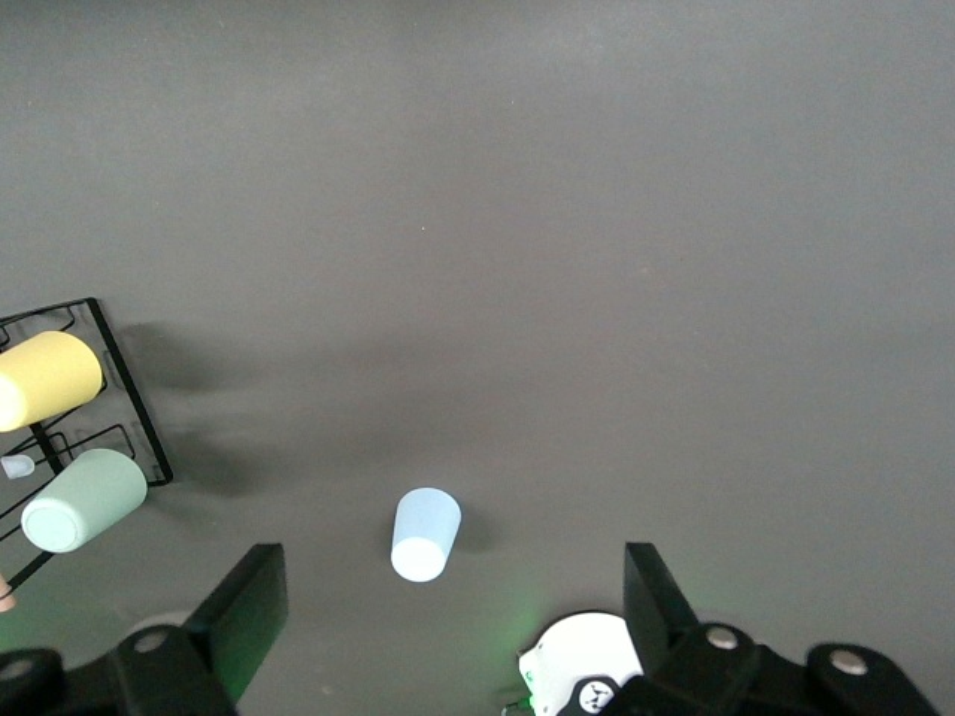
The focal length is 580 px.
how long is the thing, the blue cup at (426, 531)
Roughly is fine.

11 cm

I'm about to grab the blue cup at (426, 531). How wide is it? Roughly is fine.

7 cm

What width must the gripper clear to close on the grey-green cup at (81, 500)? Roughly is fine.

7 cm

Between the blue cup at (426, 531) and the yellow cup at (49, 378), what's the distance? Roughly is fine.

38 cm

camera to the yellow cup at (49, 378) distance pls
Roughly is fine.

51 cm

